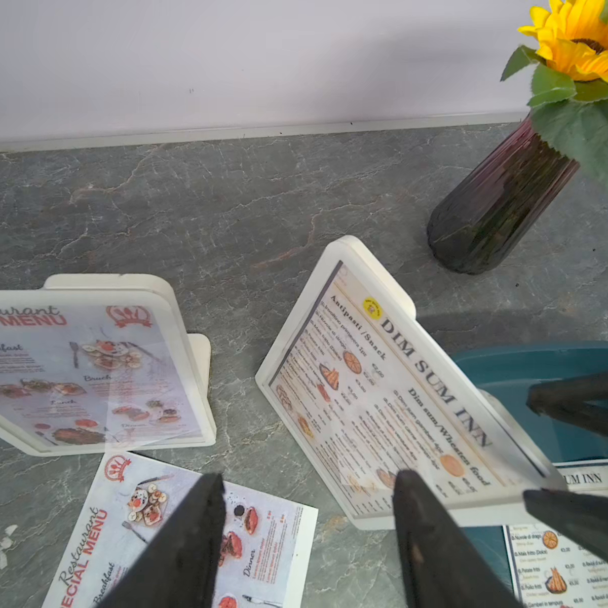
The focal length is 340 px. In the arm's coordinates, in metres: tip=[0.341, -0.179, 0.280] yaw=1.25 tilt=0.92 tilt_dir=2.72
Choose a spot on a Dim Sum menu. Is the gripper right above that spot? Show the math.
Dim Sum menu: at (386, 400)
Where the gripper would land: (268, 478)
Offset right in the picture ≈ 0.062 m
Offset up in the picture ≈ 0.042 m
Picture right, in the arm's axes = (cos(yaw), sin(yaw)) = (cos(1.25), sin(1.25)) = (0.315, 0.949)
Picture up, in the arm's axes = (-sin(yaw), cos(yaw)) = (-0.949, 0.315)
Move = offset right * picture right + offset up * picture up = 0.062 * (0.315, 0.949) + 0.042 * (-0.949, 0.315) = (-0.020, 0.072) m
Target = tip + move = (0.341, -0.179) + (-0.020, 0.072) = (0.321, -0.107) m
Length of the move = sqrt((-0.020)^2 + 0.072^2) = 0.075 m
Lined up (within 0.02 m)? 0.075 >= 0.02, so no
